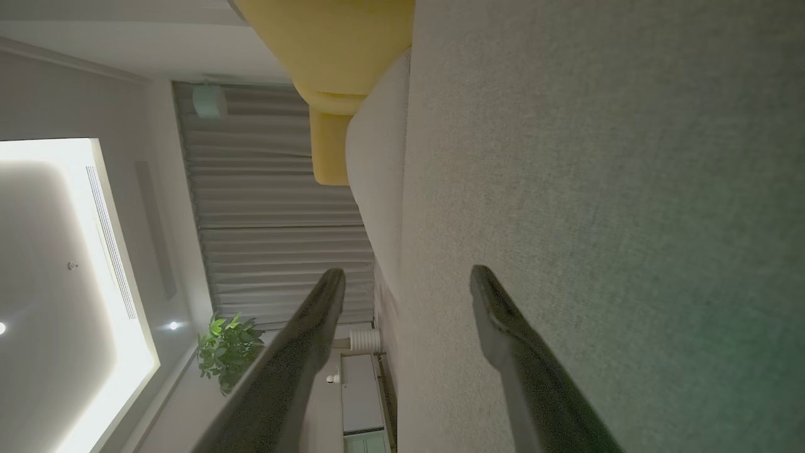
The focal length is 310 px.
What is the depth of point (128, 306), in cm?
291.7
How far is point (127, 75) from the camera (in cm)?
267.2
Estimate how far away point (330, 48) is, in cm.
69.0
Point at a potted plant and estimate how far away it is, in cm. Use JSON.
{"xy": [230, 345], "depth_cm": 319.1}
